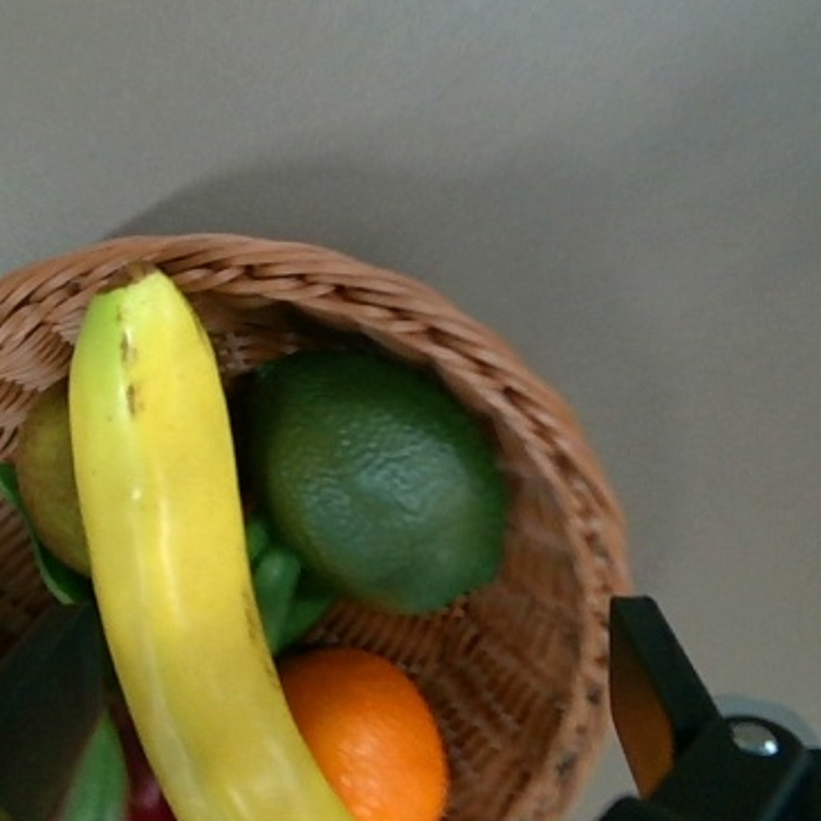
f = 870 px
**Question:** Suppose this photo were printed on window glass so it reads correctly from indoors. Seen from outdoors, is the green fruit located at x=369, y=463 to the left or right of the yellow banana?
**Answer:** Left

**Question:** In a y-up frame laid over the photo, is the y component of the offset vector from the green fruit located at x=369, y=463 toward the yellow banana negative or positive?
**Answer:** Negative

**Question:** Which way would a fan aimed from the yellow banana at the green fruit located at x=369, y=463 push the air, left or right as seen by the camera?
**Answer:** Right

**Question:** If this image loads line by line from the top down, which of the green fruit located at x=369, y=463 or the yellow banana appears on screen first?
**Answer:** The green fruit

